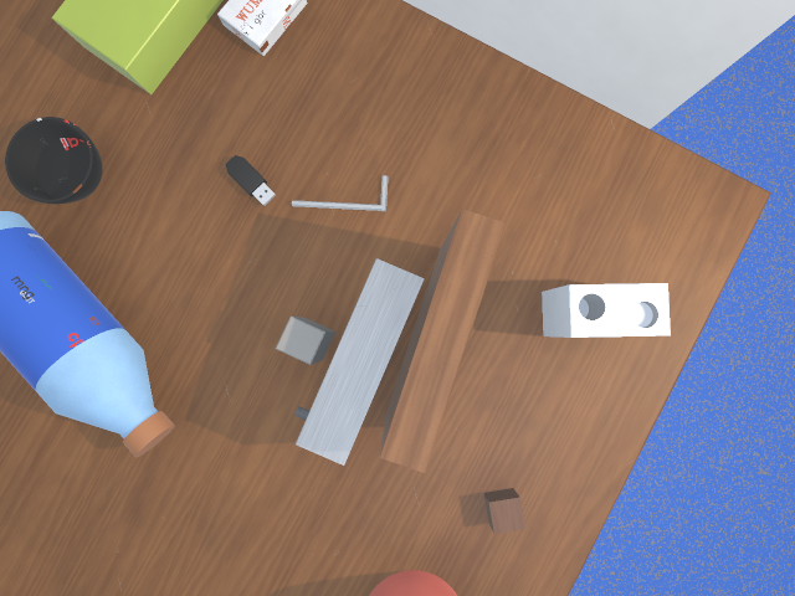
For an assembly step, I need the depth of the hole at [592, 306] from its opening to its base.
Approximately 2.8 centimetres.

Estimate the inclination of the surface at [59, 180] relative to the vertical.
Approximately 90 deg.

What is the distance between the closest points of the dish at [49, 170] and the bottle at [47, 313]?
Approximately 1.3 centimetres.

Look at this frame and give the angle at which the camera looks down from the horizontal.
Approximately 87 deg.

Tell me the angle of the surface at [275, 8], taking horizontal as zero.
Approximately 0 deg.

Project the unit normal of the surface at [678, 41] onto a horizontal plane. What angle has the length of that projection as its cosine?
Approximately 0 deg.

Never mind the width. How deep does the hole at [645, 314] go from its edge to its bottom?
Approximately 0.7 centimetres.

